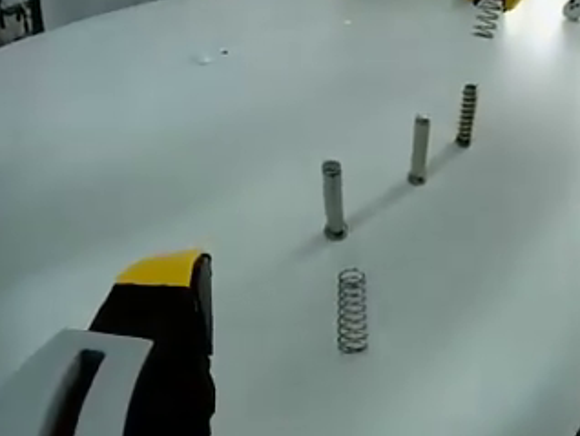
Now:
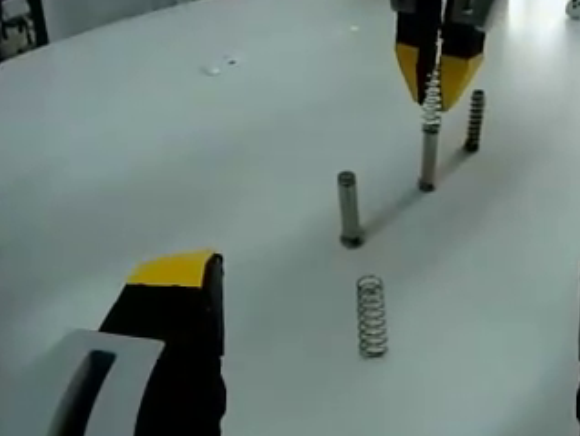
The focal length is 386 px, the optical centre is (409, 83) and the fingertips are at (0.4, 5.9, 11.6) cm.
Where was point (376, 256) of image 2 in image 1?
[360, 249]
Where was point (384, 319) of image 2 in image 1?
[365, 314]
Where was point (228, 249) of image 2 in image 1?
[211, 240]
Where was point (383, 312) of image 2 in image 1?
[365, 307]
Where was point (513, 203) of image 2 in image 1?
[506, 199]
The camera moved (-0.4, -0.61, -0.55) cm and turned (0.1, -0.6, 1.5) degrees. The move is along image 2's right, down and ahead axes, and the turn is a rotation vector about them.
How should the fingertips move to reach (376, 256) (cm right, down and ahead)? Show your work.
Match in image 1: (360, 249)
Lens distortion: too large to triangulate
Depth by eye ≈ 24.5 cm
Right of the camera ≈ -2.3 cm
Down from the camera ≈ 11.8 cm
From the fingertips = (right, down, depth) − fingertips = (-2.3, 11.8, 24.5) − (0.4, 5.9, 11.6) = (-2.7, 5.9, 12.9) cm
Between the fingers? no
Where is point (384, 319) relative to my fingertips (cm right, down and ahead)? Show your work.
Match in image 1: (365, 314)
Lens distortion: too large to triangulate
Depth by eye ≈ 19.8 cm
Right of the camera ≈ -1.5 cm
Down from the camera ≈ 14.0 cm
From the fingertips = (right, down, depth) − fingertips = (-1.5, 14.0, 19.8) − (0.4, 5.9, 11.6) = (-1.9, 8.1, 8.2) cm
Between the fingers? no
